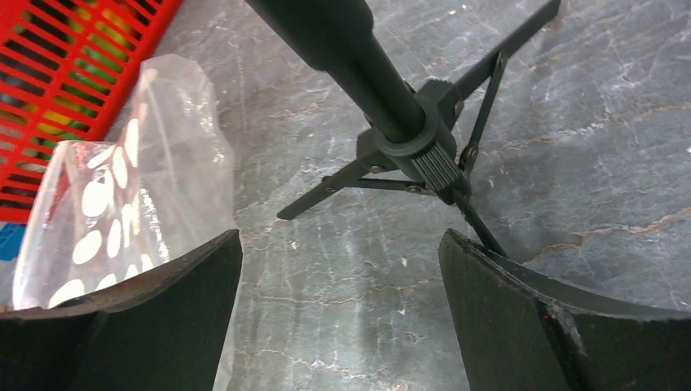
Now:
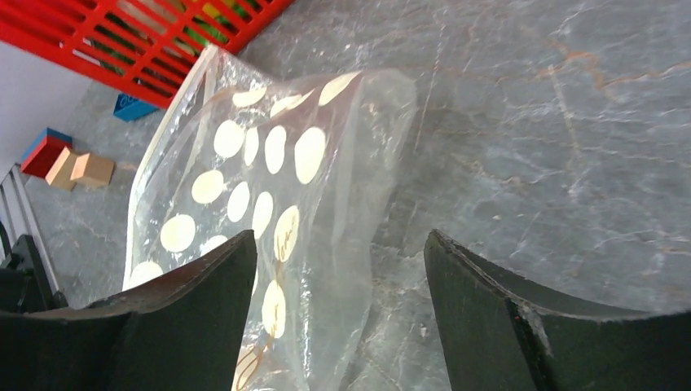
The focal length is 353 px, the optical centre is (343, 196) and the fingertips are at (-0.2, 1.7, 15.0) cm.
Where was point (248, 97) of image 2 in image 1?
[100, 157]
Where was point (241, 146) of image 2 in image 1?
[108, 199]
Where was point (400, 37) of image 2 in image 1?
[213, 68]
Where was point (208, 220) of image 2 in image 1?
[90, 276]
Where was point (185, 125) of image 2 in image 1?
[54, 212]
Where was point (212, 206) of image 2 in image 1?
[94, 261]
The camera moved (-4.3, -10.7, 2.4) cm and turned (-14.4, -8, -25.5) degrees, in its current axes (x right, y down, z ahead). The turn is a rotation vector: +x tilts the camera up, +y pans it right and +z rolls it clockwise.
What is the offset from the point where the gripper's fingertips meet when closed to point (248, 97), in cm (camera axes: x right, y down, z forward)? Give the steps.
Match in image 1: (100, 157)
Lens distortion: small
Corrected for the turn = (100, 157) rotated by (14.4, 8, 25.5) degrees = (206, -23)
Disparity in y = -23 - 97 = -120 px
Pixels from centre = -23 - 196 = -219 px
Depth = (focal length × move down - pixels from centre × move ahead) / disparity = (353 × (-10.7) - (-219) × 2.4) / (-120) = (-3777.1 - (-525.6)) / (-120) = -3251.5 / (-120) = 27.1 cm
Right of the camera = (x - centre x) × depth / focal length = (248 - 343) × 27.1 / 353 = -7.3 cm
Down from the camera = (y - centre y) × depth / focal length = (97 - 196) × 27.1 / 353 = -7.6 cm
From the fingertips = (right, down, depth) - fingertips = (-7.3, -7.6, 27.1) - (-0.2, 1.7, 15.0) = (-7.1, -9.3, 12.1) cm
Would the fingertips close on that exact spot? no
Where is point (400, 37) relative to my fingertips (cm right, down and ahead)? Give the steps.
Match in image 1: (213, 68)
Lens distortion: small
Corrected for the turn = (213, 68) rotated by (14.4, 8, 25.5) degrees = (346, -77)
Disparity in y = -77 - 37 = -114 px
Pixels from centre = -77 - 196 = -273 px
Depth = (focal length × move down - pixels from centre × move ahead) / disparity = (353 × (-10.7) - (-273) × 2.4) / (-114) = (-3777.1 - (-655.2)) / (-114) = -3121.9 / (-114) = 27.4 cm
Right of the camera = (x - centre x) × depth / focal length = (400 - 343) × 27.4 / 353 = 4.4 cm
Down from the camera = (y - centre y) × depth / focal length = (37 - 196) × 27.4 / 353 = -12.3 cm
From the fingertips = (right, down, depth) - fingertips = (4.4, -12.3, 27.4) - (-0.2, 1.7, 15.0) = (4.6, -14.0, 12.4) cm
Would the fingertips close on that exact spot? no
